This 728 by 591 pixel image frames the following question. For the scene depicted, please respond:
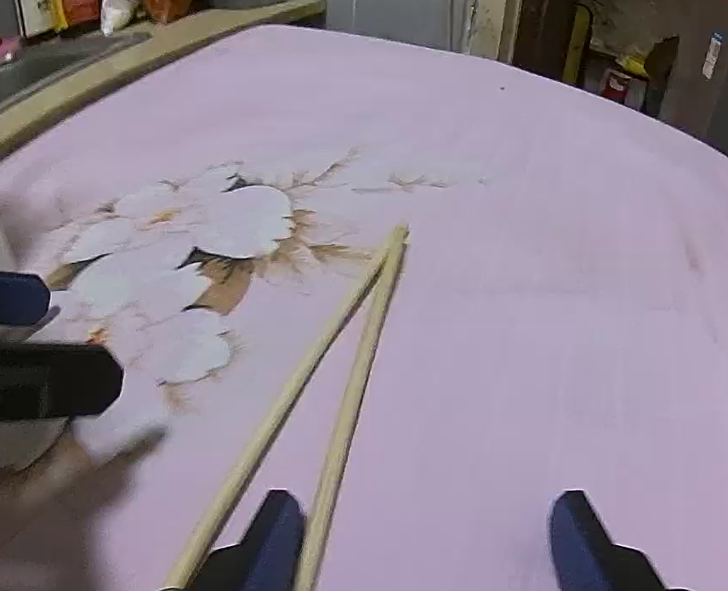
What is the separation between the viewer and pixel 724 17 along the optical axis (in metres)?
0.736

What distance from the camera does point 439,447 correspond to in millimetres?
137

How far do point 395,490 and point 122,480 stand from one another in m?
0.078

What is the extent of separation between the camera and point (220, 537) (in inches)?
4.68

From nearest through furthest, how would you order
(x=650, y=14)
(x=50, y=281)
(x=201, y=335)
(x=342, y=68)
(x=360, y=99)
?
(x=201, y=335)
(x=50, y=281)
(x=360, y=99)
(x=342, y=68)
(x=650, y=14)

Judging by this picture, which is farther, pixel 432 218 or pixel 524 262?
pixel 432 218

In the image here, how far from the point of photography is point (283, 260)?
0.204 meters

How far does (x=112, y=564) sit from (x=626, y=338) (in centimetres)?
17.7

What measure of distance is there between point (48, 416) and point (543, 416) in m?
0.135

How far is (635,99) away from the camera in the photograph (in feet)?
4.539

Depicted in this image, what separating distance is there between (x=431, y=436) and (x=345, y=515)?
0.033 metres

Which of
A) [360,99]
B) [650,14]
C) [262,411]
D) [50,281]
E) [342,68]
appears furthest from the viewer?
[650,14]

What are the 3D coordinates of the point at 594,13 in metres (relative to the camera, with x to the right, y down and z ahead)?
(0.764, -1.025, 1.520)

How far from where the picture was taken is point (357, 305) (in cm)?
18.1

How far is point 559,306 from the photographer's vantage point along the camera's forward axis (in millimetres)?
180

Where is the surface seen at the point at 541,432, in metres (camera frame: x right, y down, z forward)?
(0.051, 0.039, 0.140)

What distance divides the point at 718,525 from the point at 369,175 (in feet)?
0.678

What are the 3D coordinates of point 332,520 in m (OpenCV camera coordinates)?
(-0.009, 0.056, 0.122)

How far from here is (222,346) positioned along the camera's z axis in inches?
6.69

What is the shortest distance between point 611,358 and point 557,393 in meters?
0.028

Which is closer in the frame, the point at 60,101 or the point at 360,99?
the point at 360,99

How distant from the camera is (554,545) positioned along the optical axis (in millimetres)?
109

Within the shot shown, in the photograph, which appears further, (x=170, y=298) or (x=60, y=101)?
(x=60, y=101)
